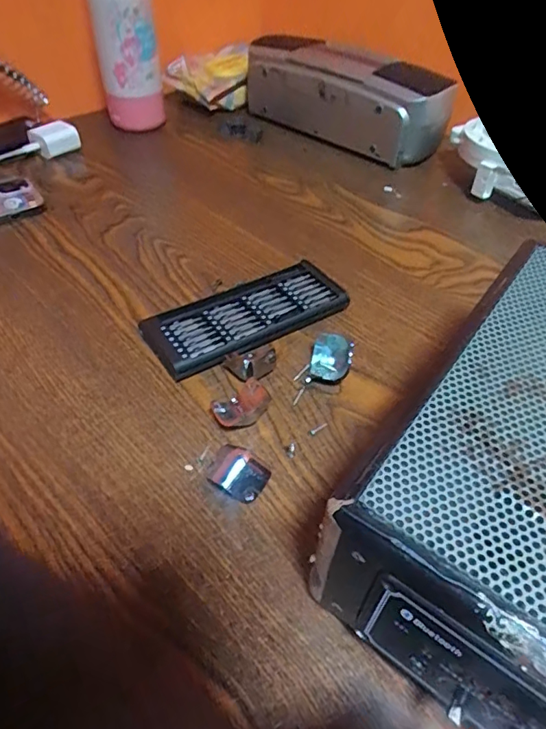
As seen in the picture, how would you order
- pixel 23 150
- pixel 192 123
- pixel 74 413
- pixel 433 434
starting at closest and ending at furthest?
pixel 433 434 < pixel 74 413 < pixel 23 150 < pixel 192 123

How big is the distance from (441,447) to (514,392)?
0.168 ft

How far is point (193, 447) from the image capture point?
0.311m

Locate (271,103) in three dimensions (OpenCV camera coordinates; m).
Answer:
(-0.002, -0.308, 0.587)

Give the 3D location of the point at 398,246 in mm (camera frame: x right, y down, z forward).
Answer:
(116, -109, 459)

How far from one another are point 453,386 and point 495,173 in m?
0.362

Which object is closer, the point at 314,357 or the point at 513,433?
the point at 513,433

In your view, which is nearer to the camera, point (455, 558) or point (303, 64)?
point (455, 558)

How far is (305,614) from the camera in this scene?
24.6 centimetres

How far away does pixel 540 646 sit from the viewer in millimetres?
154

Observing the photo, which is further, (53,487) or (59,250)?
(59,250)

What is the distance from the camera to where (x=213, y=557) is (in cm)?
26.4

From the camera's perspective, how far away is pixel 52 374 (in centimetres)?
34.8

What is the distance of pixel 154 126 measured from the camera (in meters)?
0.567

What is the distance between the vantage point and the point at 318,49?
53.2cm

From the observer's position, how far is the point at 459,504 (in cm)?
18.5

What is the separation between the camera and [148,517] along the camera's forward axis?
11.00 inches

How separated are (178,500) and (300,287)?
0.629 ft

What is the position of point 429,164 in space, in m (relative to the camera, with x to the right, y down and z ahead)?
(0.179, -0.229, 0.568)

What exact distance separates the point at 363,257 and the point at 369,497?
30.1 cm

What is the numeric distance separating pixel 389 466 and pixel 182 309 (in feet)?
0.755

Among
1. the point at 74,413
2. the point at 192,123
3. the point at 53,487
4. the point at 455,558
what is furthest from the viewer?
the point at 192,123

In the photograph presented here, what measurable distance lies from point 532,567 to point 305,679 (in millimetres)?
119
